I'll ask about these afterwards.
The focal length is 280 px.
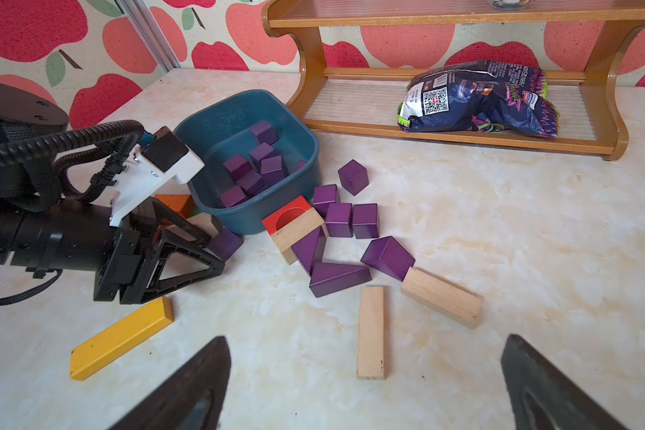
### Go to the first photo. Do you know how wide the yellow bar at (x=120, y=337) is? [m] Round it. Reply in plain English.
The physical width of the yellow bar at (x=120, y=337) comes out to 0.03 metres.

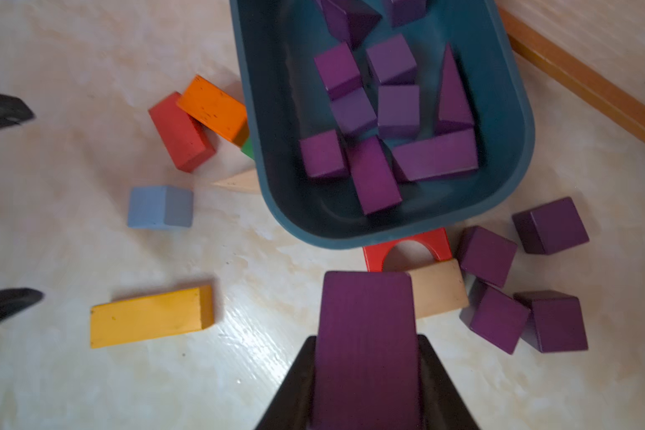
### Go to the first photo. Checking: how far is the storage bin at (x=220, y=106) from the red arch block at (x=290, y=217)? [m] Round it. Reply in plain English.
Taking depth into account, the storage bin at (x=220, y=106) and the red arch block at (x=290, y=217) are 0.24 metres apart.

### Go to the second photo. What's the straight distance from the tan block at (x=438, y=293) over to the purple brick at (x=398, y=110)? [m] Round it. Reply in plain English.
The segment joining the tan block at (x=438, y=293) and the purple brick at (x=398, y=110) has a length of 0.12 metres.

